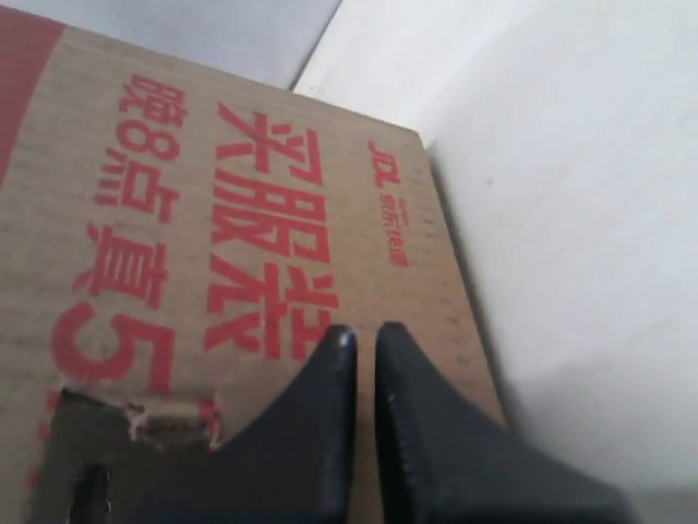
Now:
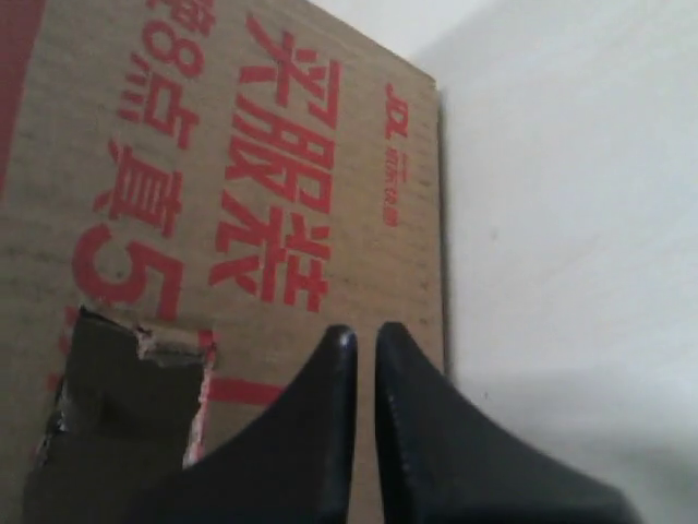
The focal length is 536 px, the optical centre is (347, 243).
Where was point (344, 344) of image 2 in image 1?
on the gripper
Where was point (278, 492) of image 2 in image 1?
on the gripper
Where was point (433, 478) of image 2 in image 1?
on the gripper
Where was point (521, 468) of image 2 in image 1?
on the gripper
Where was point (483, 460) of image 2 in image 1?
on the gripper
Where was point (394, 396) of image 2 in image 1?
on the gripper
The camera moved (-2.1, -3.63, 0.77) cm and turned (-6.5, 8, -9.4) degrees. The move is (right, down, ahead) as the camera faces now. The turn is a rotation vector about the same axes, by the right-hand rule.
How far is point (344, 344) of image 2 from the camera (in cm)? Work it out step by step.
Match in image 1: it moves with the camera, so can't triangulate
Estimated depth ≈ 10.4 cm
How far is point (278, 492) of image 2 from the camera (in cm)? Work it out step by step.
Match in image 1: it moves with the camera, so can't triangulate
Estimated depth ≈ 5.4 cm
